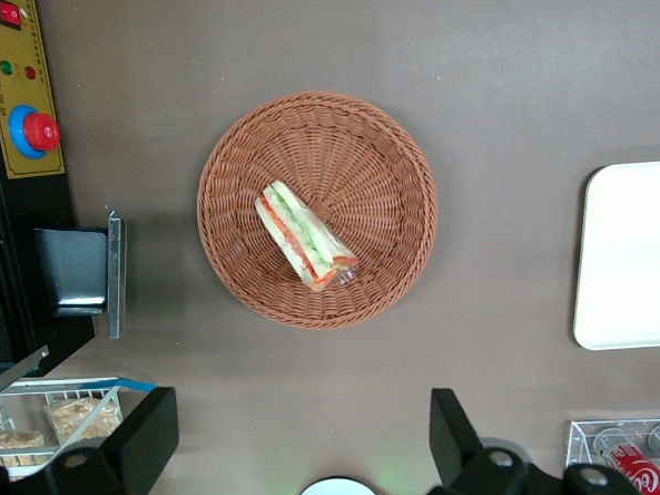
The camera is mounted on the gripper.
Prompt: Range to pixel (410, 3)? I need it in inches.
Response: 20.2

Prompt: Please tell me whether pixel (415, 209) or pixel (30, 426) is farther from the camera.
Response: pixel (30, 426)

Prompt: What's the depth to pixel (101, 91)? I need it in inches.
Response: 21.8

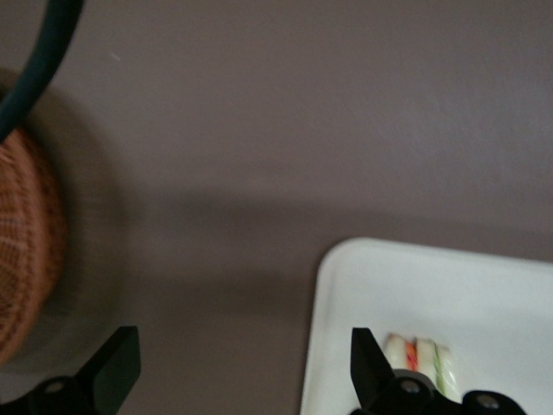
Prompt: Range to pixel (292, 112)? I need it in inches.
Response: 10.9

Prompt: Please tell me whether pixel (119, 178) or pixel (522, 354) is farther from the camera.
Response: pixel (119, 178)

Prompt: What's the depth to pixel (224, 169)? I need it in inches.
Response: 11.5

